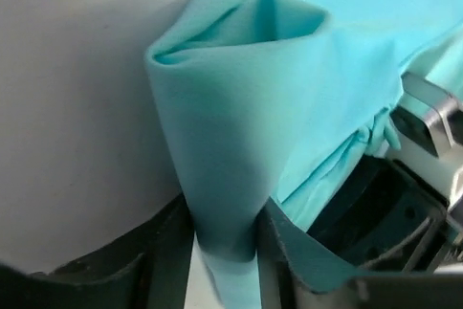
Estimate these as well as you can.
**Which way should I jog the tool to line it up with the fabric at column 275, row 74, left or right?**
right

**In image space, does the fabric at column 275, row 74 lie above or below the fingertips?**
above

